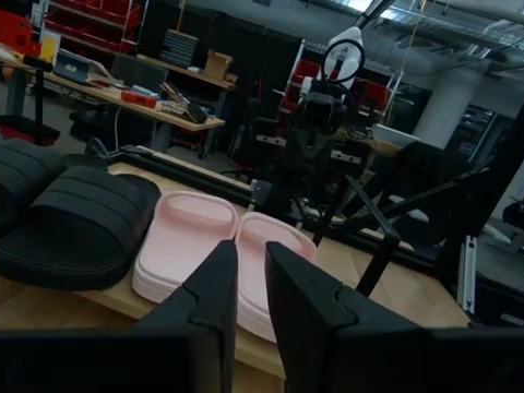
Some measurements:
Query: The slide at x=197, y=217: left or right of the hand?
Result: Left
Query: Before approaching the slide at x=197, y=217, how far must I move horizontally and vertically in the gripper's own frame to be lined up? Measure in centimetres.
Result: Left: 3.9 cm, then down: 11.5 cm
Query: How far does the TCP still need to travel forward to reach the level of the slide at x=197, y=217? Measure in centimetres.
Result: About 30.9 cm
